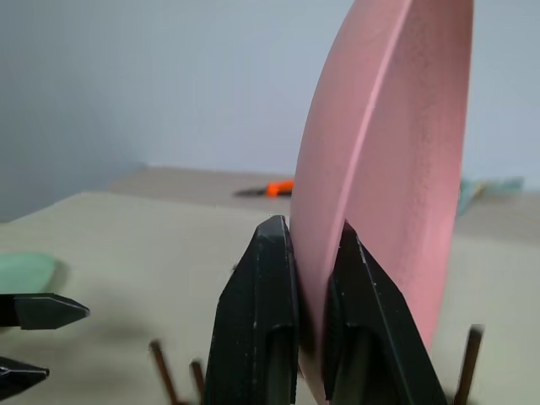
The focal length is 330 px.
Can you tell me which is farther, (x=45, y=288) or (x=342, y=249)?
(x=45, y=288)

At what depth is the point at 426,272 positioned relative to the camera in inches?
7.93

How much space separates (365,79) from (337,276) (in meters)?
0.038

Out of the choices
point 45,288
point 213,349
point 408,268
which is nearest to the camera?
point 213,349

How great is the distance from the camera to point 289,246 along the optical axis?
0.073m

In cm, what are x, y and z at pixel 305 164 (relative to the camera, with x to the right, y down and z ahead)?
(0.9, -0.8, 7.4)

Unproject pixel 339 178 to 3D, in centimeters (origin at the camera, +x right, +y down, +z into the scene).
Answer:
(1.4, -0.4, 6.3)

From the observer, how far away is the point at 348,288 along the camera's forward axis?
0.062m

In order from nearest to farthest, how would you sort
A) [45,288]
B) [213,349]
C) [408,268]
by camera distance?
1. [213,349]
2. [408,268]
3. [45,288]

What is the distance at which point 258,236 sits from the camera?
7.6cm

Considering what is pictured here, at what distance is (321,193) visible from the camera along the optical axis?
0.217ft

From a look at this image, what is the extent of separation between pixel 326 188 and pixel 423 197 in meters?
0.155

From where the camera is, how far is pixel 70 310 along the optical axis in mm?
246

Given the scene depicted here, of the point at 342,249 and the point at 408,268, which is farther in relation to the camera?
the point at 408,268

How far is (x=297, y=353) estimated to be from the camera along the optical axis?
0.060 m

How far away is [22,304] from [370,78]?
0.915 ft

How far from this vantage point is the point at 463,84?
0.178 m

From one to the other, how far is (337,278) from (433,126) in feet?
0.511

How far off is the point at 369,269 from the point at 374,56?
0.042 meters

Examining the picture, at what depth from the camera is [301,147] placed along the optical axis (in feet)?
0.256

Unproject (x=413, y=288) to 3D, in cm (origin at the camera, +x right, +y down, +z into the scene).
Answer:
(8.6, 5.1, 19.3)

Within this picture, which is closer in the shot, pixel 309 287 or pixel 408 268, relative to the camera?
pixel 309 287
